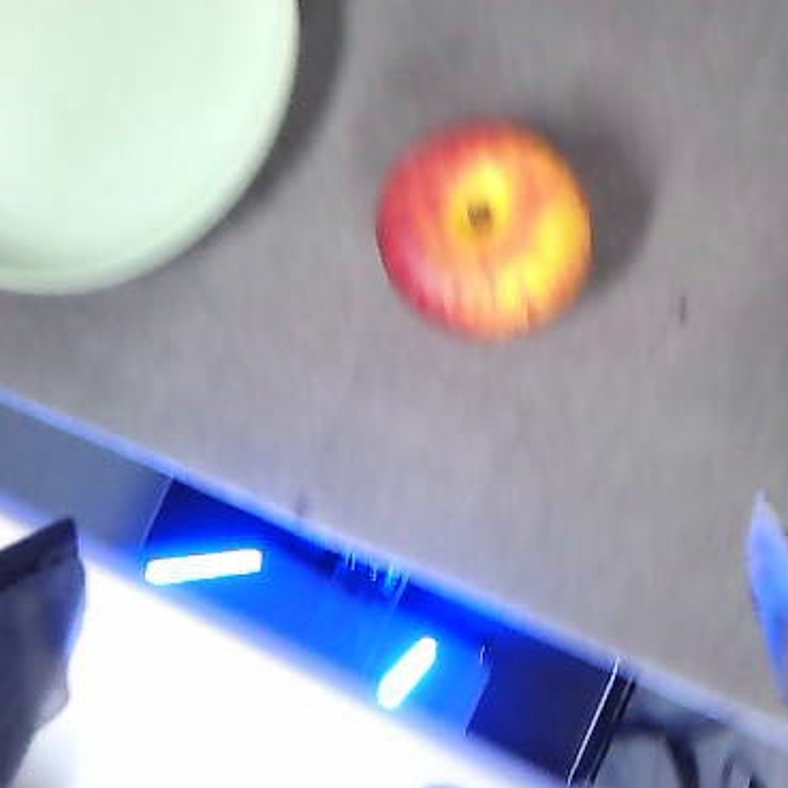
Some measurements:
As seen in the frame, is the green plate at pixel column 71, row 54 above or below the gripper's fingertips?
above
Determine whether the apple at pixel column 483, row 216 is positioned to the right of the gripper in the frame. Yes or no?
yes
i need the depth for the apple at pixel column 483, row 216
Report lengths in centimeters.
around 30.5 cm
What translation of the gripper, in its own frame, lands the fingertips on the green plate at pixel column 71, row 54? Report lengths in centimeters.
left: 14.9 cm; up: 4.6 cm; forward: 31.1 cm
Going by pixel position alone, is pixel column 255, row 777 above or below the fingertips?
below
